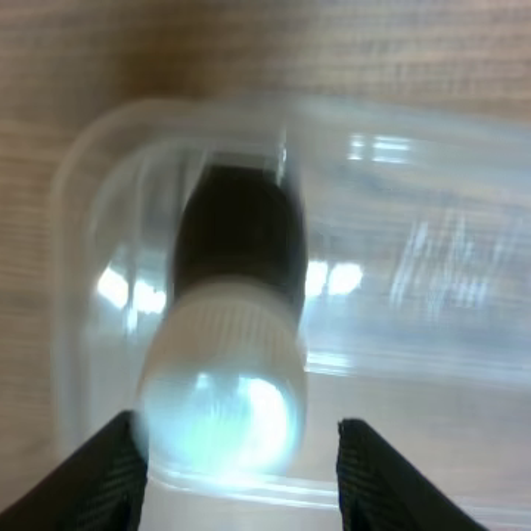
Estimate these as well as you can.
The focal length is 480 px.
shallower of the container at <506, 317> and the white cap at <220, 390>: the white cap
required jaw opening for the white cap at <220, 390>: 2.7 centimetres
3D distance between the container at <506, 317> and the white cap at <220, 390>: 17.5 centimetres
